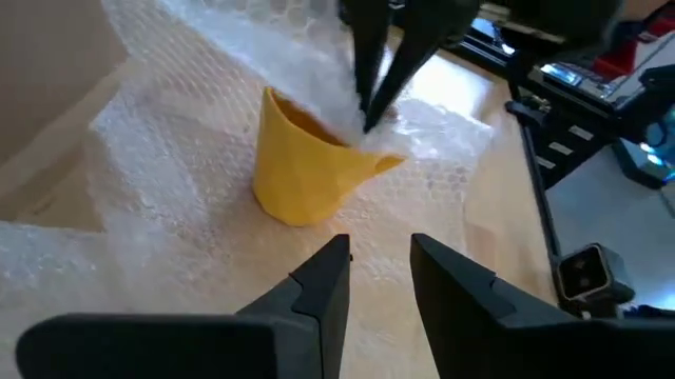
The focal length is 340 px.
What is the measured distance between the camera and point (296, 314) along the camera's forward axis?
0.061 m

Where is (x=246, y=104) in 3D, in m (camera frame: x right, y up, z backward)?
(-0.092, 0.087, -0.333)

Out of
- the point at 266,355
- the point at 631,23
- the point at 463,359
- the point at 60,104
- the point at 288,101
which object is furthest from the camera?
the point at 631,23

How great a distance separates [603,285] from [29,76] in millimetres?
452

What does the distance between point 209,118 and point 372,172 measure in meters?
0.167

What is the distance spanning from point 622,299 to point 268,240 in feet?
0.939

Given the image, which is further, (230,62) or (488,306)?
(230,62)

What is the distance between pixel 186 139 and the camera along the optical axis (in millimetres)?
280

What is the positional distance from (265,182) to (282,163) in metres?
0.033

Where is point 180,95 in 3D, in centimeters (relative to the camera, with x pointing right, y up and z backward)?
(-14.5, 8.9, -30.9)

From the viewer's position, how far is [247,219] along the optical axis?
0.253m

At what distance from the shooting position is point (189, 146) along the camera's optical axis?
10.88 inches

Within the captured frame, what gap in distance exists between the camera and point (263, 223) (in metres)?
0.255

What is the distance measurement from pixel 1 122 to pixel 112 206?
0.087 metres

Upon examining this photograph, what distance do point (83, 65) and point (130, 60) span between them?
0.052 metres

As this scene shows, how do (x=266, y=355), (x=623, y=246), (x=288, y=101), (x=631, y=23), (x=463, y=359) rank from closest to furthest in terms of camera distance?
1. (x=266, y=355)
2. (x=463, y=359)
3. (x=288, y=101)
4. (x=631, y=23)
5. (x=623, y=246)

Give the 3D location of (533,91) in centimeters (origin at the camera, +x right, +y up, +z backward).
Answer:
(34.7, 18.4, -61.0)

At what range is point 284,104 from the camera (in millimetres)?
204

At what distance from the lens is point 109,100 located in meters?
0.276

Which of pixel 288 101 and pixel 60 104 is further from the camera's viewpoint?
pixel 60 104

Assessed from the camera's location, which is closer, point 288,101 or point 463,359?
point 463,359

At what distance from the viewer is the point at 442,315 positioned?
0.074m

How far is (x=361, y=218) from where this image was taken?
0.292 metres
